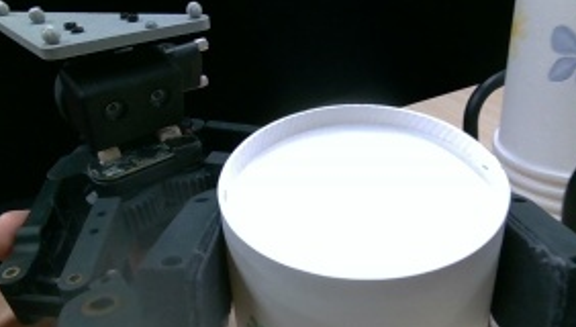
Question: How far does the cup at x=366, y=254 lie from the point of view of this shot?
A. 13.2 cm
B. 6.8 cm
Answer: B

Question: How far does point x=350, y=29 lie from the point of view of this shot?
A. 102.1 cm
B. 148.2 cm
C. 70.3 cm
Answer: A

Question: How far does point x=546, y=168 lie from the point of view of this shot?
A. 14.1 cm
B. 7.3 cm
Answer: A

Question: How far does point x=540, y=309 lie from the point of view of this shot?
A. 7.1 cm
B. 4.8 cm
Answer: A

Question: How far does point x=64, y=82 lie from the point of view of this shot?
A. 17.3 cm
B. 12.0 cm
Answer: A

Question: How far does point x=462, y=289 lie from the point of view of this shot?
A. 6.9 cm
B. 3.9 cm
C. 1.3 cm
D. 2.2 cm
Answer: A

